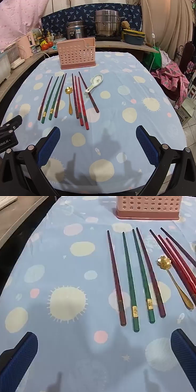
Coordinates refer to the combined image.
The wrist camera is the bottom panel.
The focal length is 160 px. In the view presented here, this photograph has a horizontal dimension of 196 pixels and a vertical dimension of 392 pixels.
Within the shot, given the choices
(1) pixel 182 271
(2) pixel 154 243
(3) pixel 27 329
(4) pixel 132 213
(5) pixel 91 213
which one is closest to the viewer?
(3) pixel 27 329

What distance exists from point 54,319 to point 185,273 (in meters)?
0.241

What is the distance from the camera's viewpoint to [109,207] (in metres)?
0.451

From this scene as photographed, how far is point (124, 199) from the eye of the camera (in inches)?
14.24

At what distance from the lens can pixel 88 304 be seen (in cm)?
25.3

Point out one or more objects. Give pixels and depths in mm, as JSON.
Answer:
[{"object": "green chopsticks", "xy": [131, 282], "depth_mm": 271}]

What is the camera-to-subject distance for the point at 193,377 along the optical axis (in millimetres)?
73

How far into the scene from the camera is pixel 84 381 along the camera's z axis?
0.605 ft

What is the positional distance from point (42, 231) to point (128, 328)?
1.133ft

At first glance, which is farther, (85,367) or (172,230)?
(172,230)

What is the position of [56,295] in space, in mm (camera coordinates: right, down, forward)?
(-70, 3, 270)

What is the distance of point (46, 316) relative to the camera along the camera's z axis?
247 millimetres

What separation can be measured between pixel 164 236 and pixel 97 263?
0.177 m

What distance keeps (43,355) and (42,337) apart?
2.8cm

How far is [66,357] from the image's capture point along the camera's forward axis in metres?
0.206

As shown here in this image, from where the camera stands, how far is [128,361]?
0.195 metres

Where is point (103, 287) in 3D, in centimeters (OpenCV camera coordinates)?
(0.9, -1.1, 27.1)

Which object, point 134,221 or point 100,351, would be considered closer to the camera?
point 100,351
